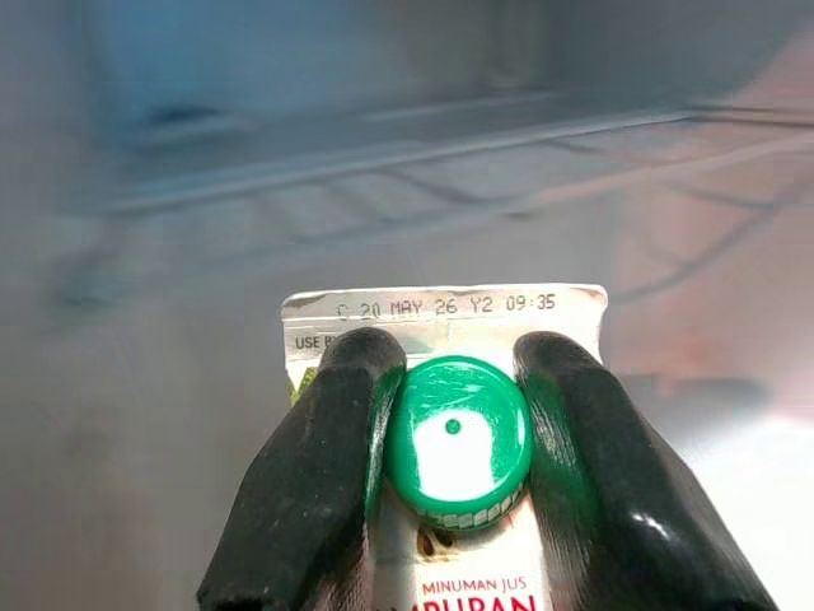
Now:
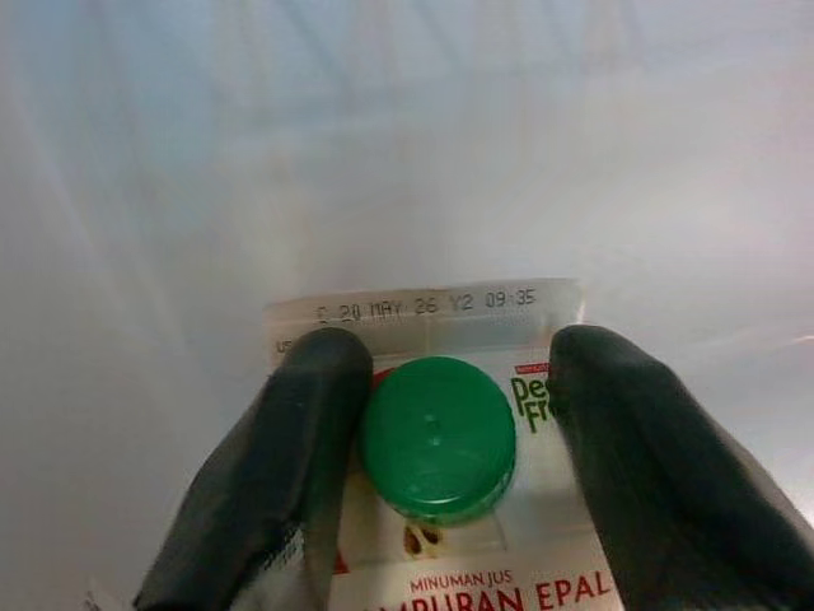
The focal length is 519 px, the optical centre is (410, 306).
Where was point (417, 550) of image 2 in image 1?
moved
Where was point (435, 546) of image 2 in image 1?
moved
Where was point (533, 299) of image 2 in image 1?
moved
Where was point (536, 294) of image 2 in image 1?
moved
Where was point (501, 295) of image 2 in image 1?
moved
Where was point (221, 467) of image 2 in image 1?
on the gripper
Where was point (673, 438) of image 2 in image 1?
on the gripper
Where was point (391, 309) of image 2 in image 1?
moved
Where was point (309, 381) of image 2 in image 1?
on the gripper
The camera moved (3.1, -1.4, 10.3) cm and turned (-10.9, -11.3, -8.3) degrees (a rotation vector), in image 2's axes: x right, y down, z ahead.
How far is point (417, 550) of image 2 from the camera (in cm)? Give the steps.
In image 1: it moved, so can't triangulate
Estimated depth: about 9.1 cm
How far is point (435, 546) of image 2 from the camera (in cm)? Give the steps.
In image 1: it moved, so can't triangulate
Estimated depth: about 9.1 cm
